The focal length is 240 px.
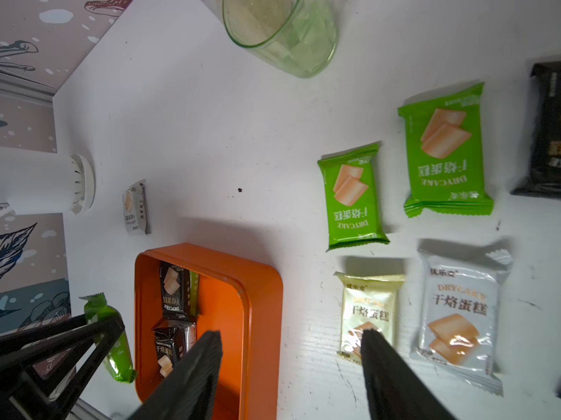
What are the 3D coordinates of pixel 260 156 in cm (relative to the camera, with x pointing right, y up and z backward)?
(-2.2, 5.5, -26.3)

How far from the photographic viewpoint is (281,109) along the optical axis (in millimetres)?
246

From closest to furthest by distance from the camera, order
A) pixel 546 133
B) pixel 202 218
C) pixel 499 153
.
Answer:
pixel 546 133, pixel 499 153, pixel 202 218

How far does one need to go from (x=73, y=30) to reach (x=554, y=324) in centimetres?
78.8

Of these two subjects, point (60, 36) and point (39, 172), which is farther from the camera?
point (60, 36)

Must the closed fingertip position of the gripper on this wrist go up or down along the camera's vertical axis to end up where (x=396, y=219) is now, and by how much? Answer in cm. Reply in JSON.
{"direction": "up", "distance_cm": 4.3}

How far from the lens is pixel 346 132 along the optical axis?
21.0cm

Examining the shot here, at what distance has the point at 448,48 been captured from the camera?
168 mm

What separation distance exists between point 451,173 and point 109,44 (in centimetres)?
58.0

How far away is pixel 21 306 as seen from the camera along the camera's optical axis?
0.57 m

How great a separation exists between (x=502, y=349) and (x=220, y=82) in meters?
0.35

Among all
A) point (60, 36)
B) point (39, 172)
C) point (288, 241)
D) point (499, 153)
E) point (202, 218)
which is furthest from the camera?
point (60, 36)

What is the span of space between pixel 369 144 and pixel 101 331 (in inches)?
10.51

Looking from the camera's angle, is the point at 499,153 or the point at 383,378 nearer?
the point at 383,378

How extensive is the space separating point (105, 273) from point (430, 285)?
0.55 metres

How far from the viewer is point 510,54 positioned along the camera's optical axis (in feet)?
0.49

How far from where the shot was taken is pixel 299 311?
243 mm

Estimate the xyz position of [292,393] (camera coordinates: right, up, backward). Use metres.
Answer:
(0.013, -0.182, -0.251)

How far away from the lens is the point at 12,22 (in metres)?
0.46

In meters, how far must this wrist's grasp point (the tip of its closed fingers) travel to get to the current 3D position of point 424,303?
0.13

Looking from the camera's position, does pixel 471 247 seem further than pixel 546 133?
Yes

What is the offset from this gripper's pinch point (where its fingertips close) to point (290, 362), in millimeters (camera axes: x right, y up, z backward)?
(7, -101, -156)

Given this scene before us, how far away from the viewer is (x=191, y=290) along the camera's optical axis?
1.011ft

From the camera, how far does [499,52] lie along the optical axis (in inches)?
6.02

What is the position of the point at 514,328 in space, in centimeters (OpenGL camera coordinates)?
(15.7, -7.4, -15.4)

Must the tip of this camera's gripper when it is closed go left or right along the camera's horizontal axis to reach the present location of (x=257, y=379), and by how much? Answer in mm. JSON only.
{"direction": "left", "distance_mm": 25}

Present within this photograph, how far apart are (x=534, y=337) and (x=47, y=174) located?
2.162ft
